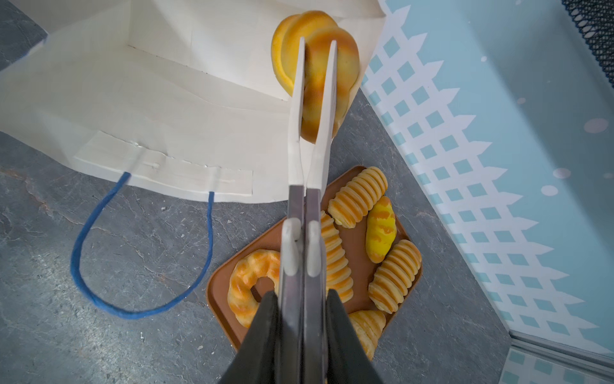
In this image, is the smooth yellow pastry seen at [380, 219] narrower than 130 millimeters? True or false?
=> true
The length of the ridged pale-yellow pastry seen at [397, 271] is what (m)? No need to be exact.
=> I make the ridged pale-yellow pastry seen at [397, 271] about 0.14 meters.
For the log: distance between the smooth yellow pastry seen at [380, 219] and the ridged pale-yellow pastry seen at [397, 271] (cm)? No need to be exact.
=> Estimated: 10 centimeters.
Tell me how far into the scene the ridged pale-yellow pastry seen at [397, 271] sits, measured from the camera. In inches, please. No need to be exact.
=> The depth is 16 inches.
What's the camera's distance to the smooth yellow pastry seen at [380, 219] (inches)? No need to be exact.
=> 17 inches from the camera.
